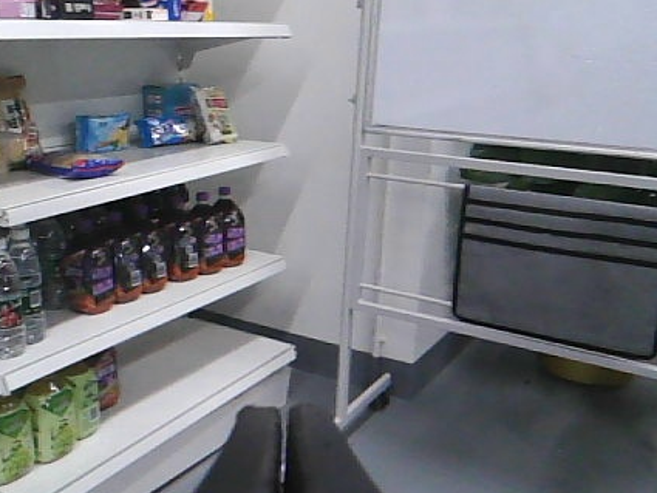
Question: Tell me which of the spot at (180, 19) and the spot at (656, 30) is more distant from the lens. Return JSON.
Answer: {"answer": "spot at (180, 19)"}

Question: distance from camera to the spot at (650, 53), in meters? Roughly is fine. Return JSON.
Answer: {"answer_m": 1.4}

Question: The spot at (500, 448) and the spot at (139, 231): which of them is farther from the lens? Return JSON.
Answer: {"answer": "spot at (500, 448)"}

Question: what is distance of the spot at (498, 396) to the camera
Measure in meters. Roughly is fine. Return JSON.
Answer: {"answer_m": 2.3}

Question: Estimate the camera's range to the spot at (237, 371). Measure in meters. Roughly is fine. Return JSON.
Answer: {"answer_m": 1.9}

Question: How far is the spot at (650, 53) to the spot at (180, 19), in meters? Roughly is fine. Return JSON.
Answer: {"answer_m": 0.9}

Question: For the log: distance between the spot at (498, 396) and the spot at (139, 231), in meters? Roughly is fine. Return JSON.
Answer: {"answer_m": 1.2}

